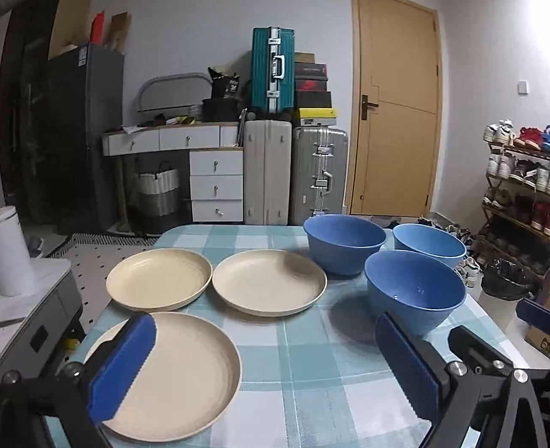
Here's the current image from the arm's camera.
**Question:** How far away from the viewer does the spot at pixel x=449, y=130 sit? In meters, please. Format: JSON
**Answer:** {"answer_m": 2.01}

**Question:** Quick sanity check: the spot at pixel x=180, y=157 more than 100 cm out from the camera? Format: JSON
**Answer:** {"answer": true}

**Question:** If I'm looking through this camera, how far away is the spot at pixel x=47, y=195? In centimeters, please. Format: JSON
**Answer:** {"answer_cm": 154}

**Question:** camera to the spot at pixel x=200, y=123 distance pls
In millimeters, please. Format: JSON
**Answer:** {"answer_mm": 1521}

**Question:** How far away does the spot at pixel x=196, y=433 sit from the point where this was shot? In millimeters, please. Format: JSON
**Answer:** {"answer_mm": 183}

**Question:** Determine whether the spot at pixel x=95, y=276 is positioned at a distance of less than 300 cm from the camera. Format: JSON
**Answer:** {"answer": true}

